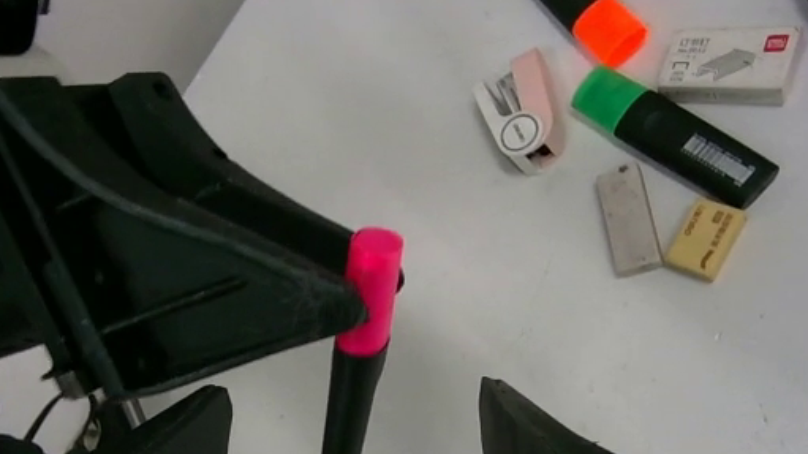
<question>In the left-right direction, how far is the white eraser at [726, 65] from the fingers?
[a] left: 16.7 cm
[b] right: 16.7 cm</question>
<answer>b</answer>
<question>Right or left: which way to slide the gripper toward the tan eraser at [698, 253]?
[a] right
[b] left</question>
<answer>a</answer>
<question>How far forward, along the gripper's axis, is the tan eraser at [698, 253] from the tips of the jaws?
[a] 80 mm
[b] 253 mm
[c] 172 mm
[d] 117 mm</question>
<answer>d</answer>
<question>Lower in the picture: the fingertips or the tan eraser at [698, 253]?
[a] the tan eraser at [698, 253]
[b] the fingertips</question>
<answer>b</answer>
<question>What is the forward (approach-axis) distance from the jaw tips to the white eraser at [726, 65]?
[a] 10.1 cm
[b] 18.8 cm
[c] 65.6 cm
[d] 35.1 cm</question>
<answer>b</answer>
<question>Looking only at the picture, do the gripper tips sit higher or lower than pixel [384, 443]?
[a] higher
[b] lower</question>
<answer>a</answer>
